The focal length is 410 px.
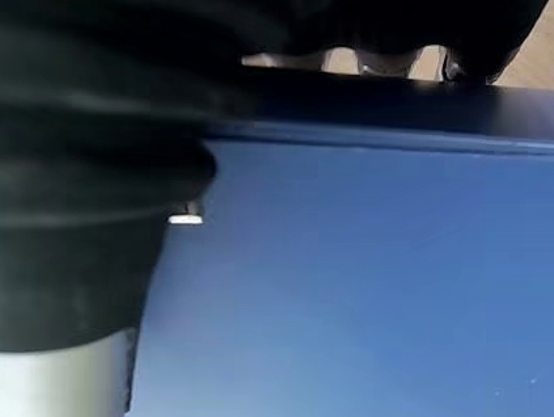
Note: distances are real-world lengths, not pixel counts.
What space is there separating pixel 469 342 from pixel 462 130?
0.056 m

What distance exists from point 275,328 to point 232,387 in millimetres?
26

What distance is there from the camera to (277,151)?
2.78 inches

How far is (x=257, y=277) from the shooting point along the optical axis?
3.38 inches

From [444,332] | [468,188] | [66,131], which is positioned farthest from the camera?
[444,332]

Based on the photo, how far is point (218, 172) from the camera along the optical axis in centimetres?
7.1

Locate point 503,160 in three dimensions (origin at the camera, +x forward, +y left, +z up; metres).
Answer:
(0.072, -0.040, 0.008)

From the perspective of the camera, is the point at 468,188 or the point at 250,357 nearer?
the point at 468,188

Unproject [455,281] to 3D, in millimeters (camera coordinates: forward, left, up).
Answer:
(86, -39, -16)

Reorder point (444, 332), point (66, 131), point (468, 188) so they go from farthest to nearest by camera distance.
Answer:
point (444, 332) → point (468, 188) → point (66, 131)

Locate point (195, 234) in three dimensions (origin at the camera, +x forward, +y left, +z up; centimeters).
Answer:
(8.1, 1.6, -0.5)

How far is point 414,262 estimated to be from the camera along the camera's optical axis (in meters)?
0.084

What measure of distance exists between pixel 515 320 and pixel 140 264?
8.6 cm

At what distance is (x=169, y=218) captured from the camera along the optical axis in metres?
0.068

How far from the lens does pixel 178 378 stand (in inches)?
4.09

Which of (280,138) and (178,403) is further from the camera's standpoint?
(178,403)

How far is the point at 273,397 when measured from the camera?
10.9 centimetres

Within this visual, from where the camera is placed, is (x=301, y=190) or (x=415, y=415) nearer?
(x=301, y=190)

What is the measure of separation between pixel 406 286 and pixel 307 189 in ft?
0.110

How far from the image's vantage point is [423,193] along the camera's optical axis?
2.94 inches

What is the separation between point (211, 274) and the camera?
0.085 m

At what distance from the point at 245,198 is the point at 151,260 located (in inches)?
0.78
